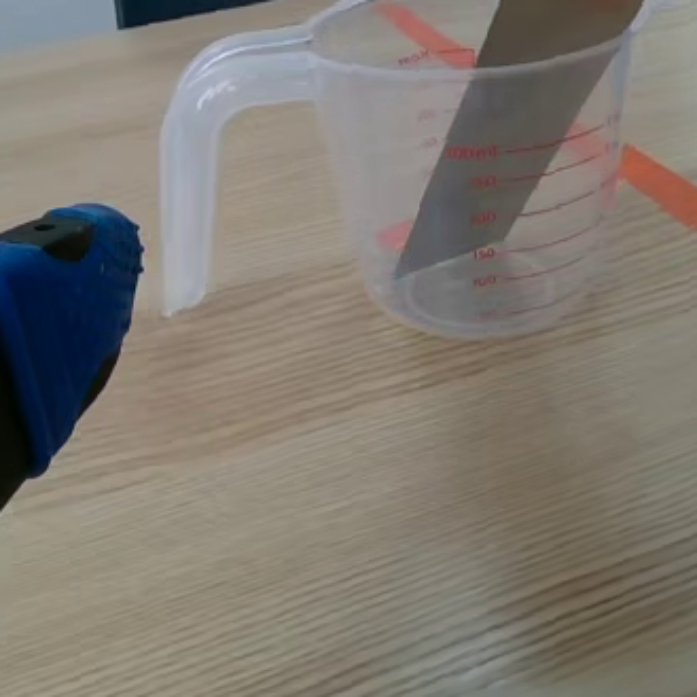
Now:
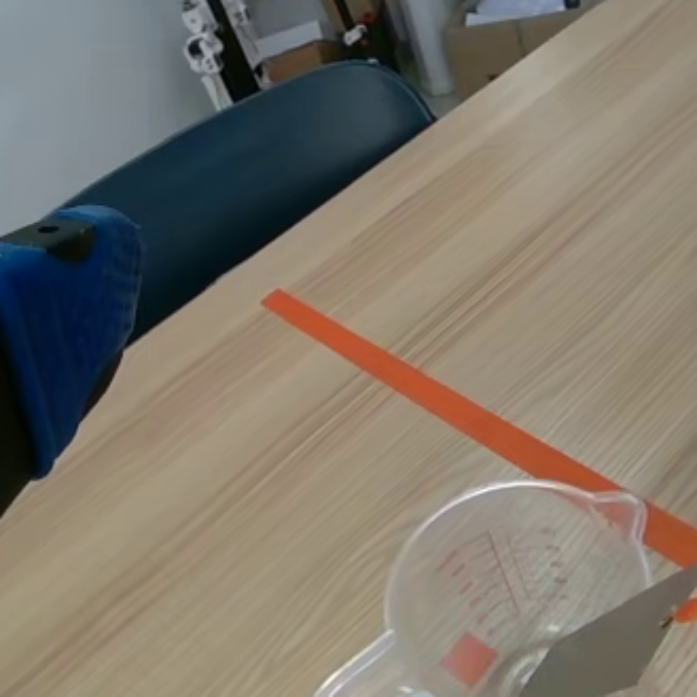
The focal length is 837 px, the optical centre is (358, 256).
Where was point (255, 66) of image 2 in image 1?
out of view
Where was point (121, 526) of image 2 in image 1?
[130, 100]
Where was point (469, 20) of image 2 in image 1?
out of view
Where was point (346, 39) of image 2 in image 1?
out of view
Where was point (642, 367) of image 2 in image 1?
out of view
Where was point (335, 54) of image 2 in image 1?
out of view
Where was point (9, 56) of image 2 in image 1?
out of view
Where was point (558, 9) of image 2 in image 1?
out of view
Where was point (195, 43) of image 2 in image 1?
out of view
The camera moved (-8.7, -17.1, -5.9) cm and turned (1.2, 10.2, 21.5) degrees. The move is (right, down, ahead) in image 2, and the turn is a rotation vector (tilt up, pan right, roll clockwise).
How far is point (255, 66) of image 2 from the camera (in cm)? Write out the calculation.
Same point in image 1: out of view, so can't triangulate
Estimated depth ≈ 205.2 cm
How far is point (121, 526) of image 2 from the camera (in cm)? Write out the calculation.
Same point in image 1: (130, 100)
Lens distortion: small
Corrected for the turn = (130, 100) rotated by (-1.2, -10.2, -21.5) degrees = (-78, 237)
Disparity in y = 237 - 526 = -289 px
Pixels from centre = 237 - 256 = -19 px
Depth = (focal length * move down - pixels from centre * move ahead) / disparity = (837 * (-17.1) - (-19) * (-5.9)) / (-289) = (-14312.7 - 112.1) / (-289) = -14424.8 / (-289) = 49.9 cm
